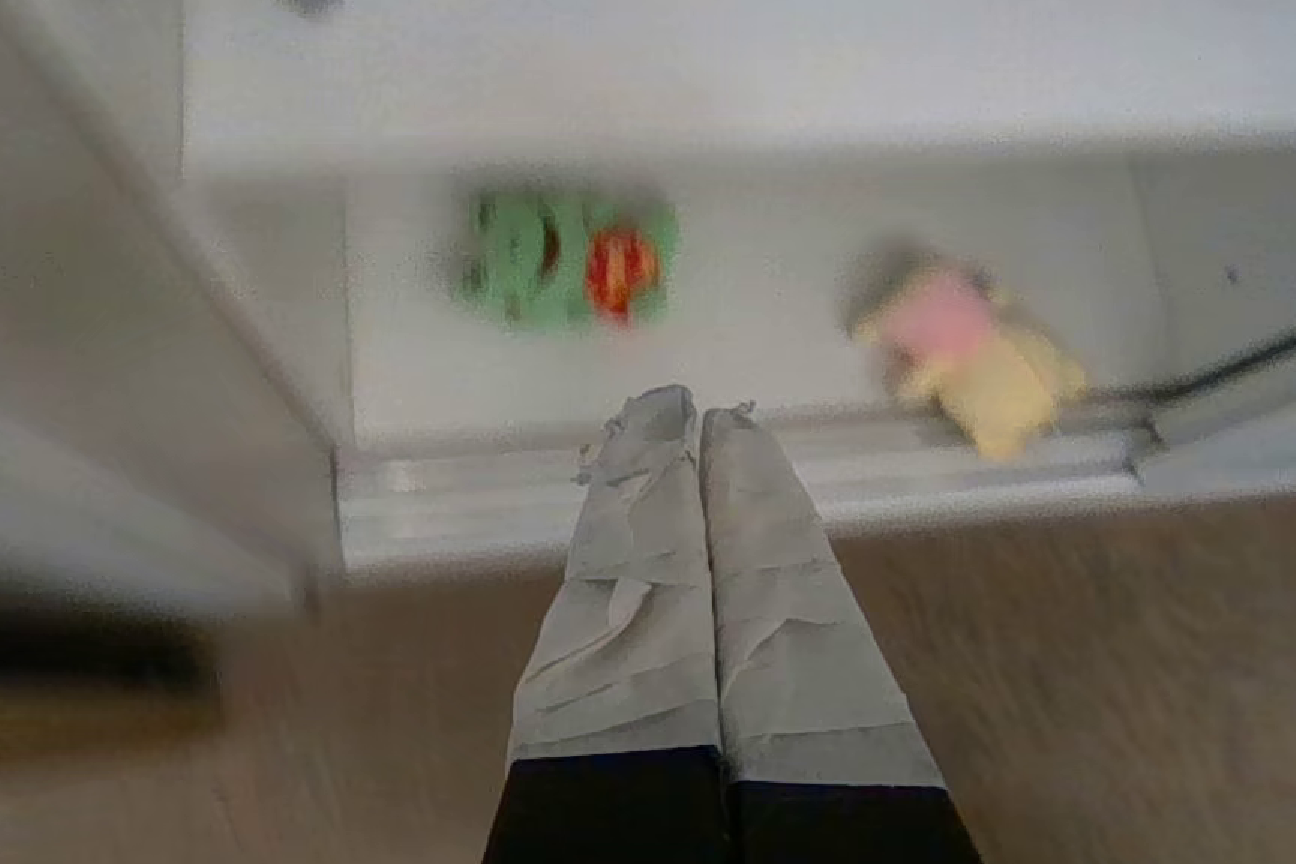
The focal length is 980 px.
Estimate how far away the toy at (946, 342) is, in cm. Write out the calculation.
Real span ≈ 16.4 cm
Edge pixels: (896, 294), (1039, 431)
Span in pixels = sqrt((1039 - 896)^2 + (431 - 294)^2) = 198 px
Depth = focal length * real span / span in pixels = 980 * 16.4 / 198 = 81.2 cm
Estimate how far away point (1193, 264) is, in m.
0.846
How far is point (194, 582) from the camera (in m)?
0.659
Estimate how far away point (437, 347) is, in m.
0.819
